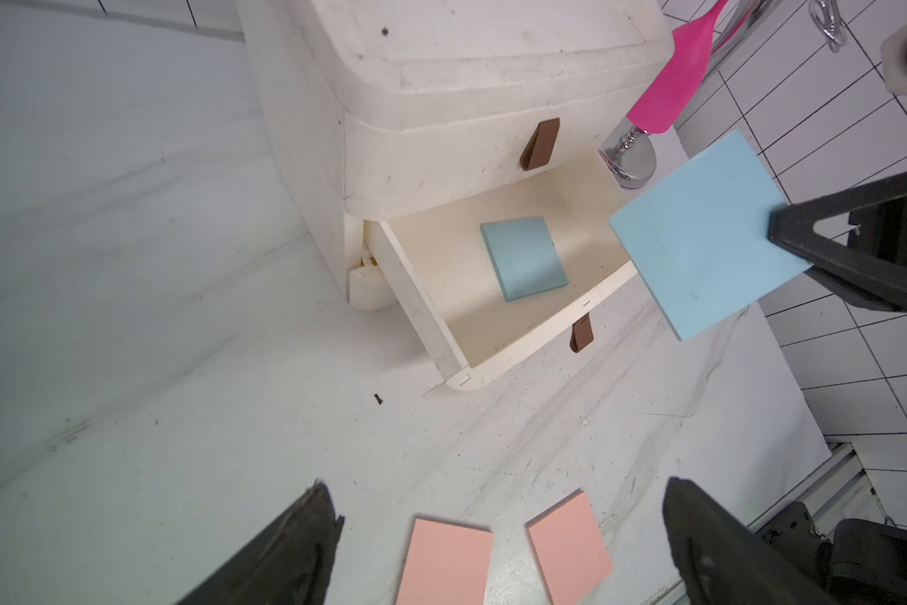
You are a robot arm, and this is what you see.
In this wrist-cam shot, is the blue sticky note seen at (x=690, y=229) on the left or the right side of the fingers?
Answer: Right
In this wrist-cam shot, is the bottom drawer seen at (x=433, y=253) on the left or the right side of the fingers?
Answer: Left
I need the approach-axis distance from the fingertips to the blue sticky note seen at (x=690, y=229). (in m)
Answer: 0.106 m
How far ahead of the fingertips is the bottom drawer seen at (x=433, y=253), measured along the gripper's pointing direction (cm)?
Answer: 22.7 cm
